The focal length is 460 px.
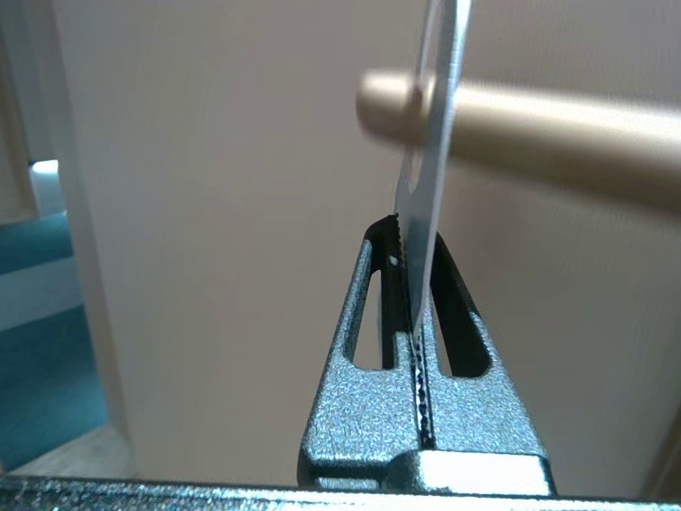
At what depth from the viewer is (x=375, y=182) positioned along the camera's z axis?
0.226m

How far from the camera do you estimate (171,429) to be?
2.224 ft

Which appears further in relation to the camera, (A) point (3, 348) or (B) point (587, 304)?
(A) point (3, 348)

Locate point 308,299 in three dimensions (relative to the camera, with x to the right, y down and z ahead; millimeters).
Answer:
(-20, 28, 298)

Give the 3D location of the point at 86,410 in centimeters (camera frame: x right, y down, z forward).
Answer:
(-73.2, 44.8, 134.0)

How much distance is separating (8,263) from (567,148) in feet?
8.475

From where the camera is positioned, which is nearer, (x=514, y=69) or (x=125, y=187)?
(x=514, y=69)

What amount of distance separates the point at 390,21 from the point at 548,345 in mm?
149

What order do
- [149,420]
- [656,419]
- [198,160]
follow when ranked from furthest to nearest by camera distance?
[149,420] → [198,160] → [656,419]

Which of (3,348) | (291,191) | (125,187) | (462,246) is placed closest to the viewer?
(462,246)

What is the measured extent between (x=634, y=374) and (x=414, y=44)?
0.151 metres

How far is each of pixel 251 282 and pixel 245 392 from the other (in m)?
0.120

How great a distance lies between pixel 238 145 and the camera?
1.055 ft

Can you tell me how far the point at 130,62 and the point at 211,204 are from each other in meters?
0.182

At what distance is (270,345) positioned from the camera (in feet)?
1.161

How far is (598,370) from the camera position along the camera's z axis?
6.23 inches

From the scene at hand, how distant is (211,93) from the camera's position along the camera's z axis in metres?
0.336

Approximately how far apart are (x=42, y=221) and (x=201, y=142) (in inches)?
106.56

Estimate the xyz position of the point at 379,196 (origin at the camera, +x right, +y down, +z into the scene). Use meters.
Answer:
(0.019, -0.029, 0.226)

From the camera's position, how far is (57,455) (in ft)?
3.956

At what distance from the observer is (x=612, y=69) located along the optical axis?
0.446 feet

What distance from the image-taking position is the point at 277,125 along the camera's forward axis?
0.280 metres

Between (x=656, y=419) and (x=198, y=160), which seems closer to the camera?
(x=656, y=419)
